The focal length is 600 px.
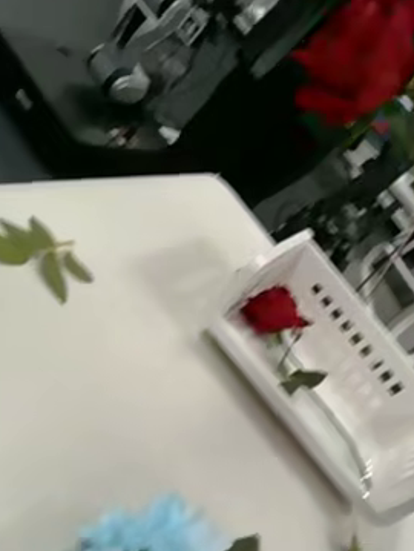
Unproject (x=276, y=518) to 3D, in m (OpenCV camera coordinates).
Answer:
(0.079, 0.270, 0.649)

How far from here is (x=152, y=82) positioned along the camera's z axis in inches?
105.41

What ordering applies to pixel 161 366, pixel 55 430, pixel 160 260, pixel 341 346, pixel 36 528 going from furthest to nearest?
pixel 341 346 → pixel 160 260 → pixel 161 366 → pixel 55 430 → pixel 36 528

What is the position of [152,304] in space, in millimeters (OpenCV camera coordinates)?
(-68, 37, 751)

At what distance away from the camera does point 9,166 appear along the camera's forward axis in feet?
7.029

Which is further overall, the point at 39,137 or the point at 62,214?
the point at 39,137

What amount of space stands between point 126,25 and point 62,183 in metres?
1.776

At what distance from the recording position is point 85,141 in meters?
2.179

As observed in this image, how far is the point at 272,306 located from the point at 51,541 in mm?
504

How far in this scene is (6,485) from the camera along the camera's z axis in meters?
0.437

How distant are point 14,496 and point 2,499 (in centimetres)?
1.2

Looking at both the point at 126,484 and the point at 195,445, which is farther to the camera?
the point at 195,445

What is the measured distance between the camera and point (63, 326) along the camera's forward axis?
1.988ft

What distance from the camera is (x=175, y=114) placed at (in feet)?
10.461

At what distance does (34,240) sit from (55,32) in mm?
2849

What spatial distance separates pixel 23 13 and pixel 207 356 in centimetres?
284.2

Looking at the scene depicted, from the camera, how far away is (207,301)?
860 millimetres

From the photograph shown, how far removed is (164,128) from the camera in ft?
9.259

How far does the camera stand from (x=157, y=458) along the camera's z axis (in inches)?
22.74

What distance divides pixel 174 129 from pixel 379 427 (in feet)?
7.333

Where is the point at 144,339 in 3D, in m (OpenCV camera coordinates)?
(-0.072, 0.075, 0.694)

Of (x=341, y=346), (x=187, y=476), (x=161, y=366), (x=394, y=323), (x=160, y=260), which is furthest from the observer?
(x=394, y=323)

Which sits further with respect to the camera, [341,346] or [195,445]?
[341,346]
